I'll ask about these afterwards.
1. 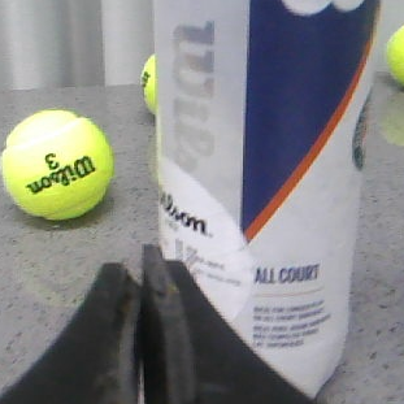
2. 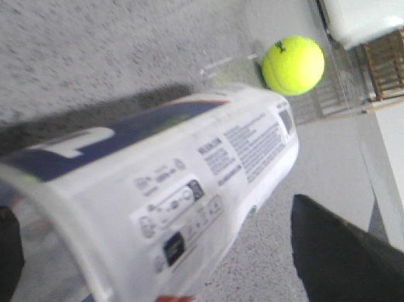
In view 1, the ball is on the left.
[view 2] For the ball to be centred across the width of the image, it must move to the left.
